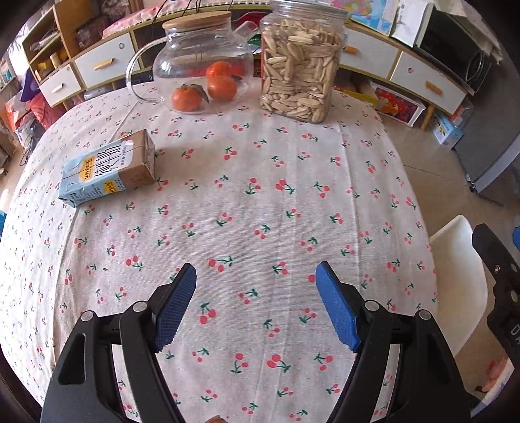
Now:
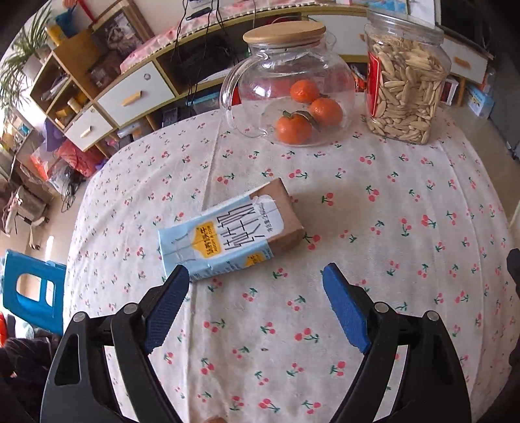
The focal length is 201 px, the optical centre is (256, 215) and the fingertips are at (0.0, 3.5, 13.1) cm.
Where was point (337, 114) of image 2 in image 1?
[229, 90]
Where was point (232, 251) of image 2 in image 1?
[97, 177]
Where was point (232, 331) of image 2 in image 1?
[89, 249]
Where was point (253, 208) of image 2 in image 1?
[120, 148]
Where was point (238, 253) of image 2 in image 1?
[99, 179]
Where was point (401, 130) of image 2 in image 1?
[288, 106]
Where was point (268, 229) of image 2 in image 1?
[121, 163]
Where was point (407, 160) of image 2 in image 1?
[285, 132]
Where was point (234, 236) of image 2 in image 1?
[102, 167]
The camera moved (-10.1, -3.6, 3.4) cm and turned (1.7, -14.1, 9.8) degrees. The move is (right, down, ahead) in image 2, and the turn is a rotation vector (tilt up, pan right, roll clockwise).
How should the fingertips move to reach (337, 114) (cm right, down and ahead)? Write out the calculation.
In image 1: (229, 90)
Lens distortion: too large to triangulate
Depth by eye: about 20.0 cm
Right of the camera: about 9.5 cm
Down from the camera: about -11.8 cm
From the fingertips = (right, down, depth) - fingertips = (9.5, -11.8, 20.0) - (0.0, 3.5, 13.1) = (9.5, -15.3, 6.9) cm
If I closed now, would that point be between the fingertips? no
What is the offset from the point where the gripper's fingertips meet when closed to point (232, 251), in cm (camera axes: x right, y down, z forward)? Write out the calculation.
In image 1: (97, 177)
Lens distortion: too large to triangulate
Depth by eye: about 15.0 cm
Right of the camera = (x - centre x) * depth / focal length = (232 - 256) * 15.0 / 201 = -1.8 cm
Down from the camera = (y - centre y) * depth / focal length = (251 - 215) * 15.0 / 201 = 2.7 cm
From the fingertips = (right, down, depth) - fingertips = (-1.8, 2.7, 15.0) - (0.0, 3.5, 13.1) = (-1.8, -0.8, 1.9) cm
If I closed now, would that point be between the fingertips? no
